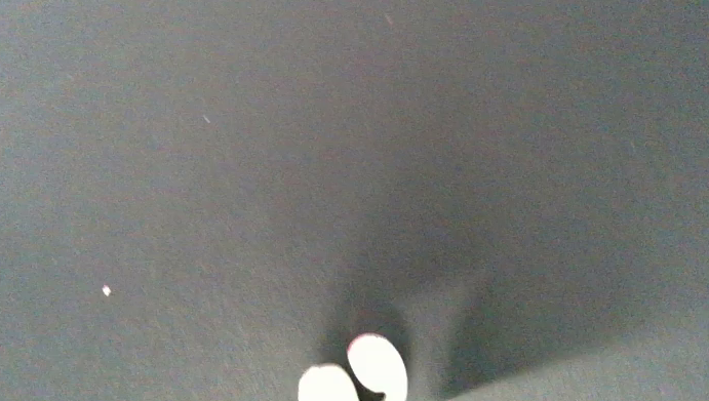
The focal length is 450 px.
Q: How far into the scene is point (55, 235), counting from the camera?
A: 15.6 centimetres
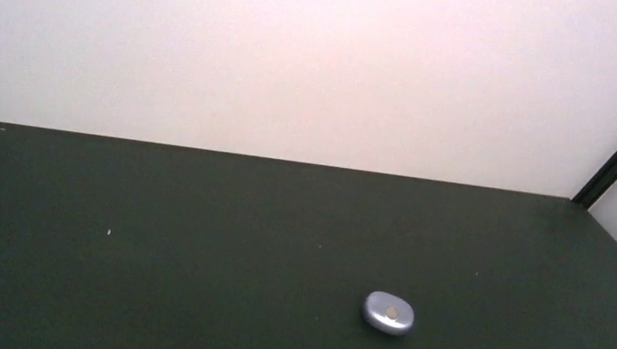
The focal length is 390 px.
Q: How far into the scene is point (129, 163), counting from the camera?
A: 57.3 centimetres
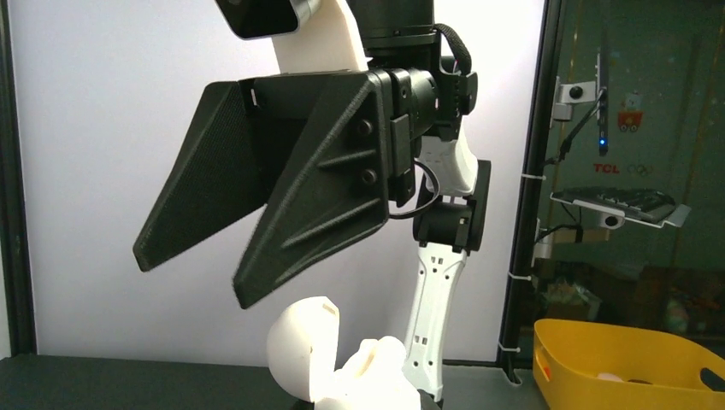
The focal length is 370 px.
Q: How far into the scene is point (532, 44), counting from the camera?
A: 69.8 centimetres
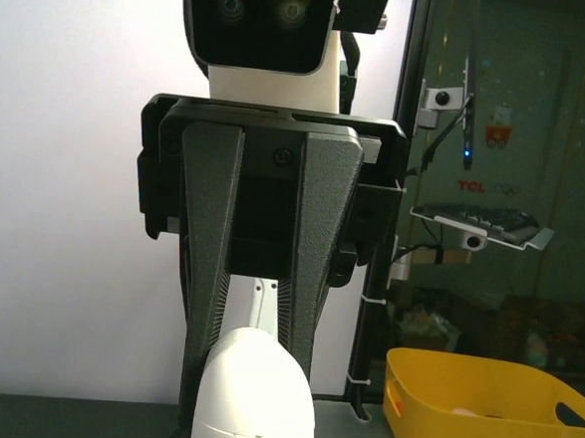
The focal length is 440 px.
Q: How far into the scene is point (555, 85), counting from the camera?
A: 288.2 centimetres
